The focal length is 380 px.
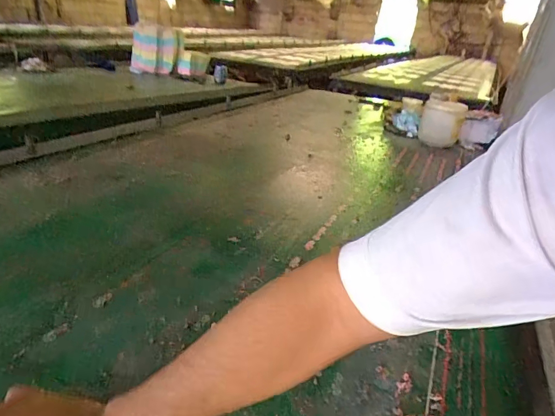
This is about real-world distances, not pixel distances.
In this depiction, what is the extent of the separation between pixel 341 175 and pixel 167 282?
0.652m

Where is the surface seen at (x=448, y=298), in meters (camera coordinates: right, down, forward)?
(0.114, 0.060, 0.253)

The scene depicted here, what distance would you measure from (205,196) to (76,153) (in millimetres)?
366

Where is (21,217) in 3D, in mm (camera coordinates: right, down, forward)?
(-510, 20, 756)

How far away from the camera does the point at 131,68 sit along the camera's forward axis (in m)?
2.631

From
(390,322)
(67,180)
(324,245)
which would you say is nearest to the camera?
(390,322)

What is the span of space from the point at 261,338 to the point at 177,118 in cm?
118.8

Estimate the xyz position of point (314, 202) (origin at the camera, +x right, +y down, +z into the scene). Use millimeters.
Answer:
(92, -14, 945)

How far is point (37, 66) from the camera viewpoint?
2.177m

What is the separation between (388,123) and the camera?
1806mm

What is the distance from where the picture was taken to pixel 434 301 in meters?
0.256

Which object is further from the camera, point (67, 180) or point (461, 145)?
point (461, 145)

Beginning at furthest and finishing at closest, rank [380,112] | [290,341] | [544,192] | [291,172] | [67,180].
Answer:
1. [380,112]
2. [291,172]
3. [67,180]
4. [290,341]
5. [544,192]

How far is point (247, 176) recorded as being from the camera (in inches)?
40.87

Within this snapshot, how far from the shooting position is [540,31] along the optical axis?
151.8cm

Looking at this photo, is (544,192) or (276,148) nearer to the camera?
(544,192)

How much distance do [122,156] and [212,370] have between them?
0.883m

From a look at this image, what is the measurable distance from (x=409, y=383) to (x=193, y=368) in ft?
0.969

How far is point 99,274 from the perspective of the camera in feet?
2.029

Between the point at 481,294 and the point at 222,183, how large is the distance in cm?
84.5

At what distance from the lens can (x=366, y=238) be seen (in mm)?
309

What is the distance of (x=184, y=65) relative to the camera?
2672 mm

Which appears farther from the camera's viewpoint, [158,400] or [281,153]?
[281,153]
